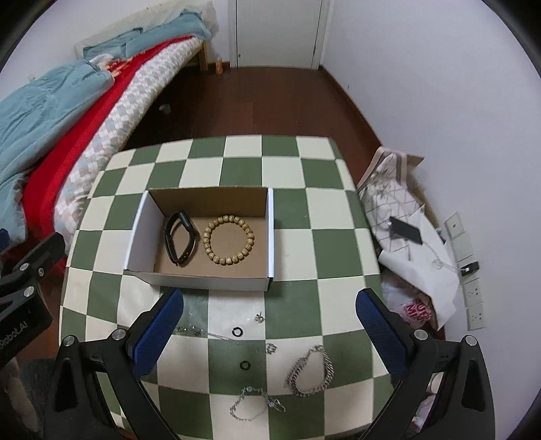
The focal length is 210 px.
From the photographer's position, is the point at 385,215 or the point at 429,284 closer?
the point at 429,284

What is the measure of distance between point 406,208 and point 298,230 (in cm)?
61.0

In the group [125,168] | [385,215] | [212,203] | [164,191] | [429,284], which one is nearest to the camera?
[164,191]

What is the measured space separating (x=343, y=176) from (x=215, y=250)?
10.83 inches

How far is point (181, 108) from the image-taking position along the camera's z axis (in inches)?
49.37

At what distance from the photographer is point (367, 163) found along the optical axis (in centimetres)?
106.7

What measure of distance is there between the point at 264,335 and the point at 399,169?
76.1 centimetres

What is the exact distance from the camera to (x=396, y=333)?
0.066 meters

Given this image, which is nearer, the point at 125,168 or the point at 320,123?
the point at 125,168

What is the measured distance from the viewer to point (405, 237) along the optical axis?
59.9cm

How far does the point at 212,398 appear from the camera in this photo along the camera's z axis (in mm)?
201

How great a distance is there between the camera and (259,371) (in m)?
0.225

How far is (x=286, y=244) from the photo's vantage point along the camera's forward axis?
31.0cm

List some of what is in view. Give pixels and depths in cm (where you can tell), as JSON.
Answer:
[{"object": "thin necklace", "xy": [200, 332]}, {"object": "black wristband", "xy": [180, 241], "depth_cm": 30.2}, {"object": "green-and-cream checkered table", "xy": [314, 210], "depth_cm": 34.1}, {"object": "phone", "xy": [405, 230], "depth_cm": 61.4}, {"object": "silver chain bracelet", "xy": [311, 370]}, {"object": "wooden bead bracelet", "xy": [229, 239]}]

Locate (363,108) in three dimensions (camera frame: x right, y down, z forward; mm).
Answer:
(650, -831, 1146)

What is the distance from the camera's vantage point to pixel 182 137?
108.1cm

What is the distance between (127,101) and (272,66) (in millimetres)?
1832

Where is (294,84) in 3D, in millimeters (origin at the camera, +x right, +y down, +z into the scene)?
(223, -1266, 1489)
